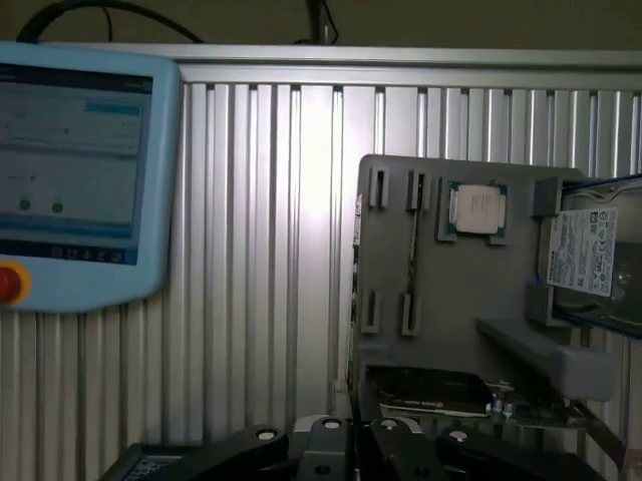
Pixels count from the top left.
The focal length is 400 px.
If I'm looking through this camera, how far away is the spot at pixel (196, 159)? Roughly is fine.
About 370 millimetres
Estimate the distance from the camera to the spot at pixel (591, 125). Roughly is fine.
About 371 millimetres
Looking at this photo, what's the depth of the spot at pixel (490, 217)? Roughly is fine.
About 349 millimetres
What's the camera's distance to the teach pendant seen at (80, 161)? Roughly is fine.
About 339 millimetres
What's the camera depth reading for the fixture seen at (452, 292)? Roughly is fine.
About 363 millimetres
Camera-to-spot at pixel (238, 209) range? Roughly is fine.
About 371 millimetres
